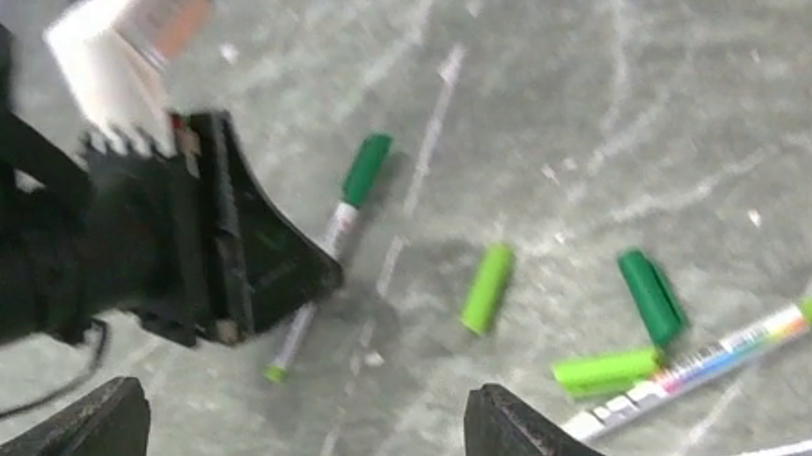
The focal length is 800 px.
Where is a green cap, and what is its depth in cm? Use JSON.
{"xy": [594, 376], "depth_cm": 32.1}
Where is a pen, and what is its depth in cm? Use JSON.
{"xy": [373, 151], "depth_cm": 42.5}
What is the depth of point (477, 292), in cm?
36.2
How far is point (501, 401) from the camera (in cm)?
12.6
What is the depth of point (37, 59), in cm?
68.4
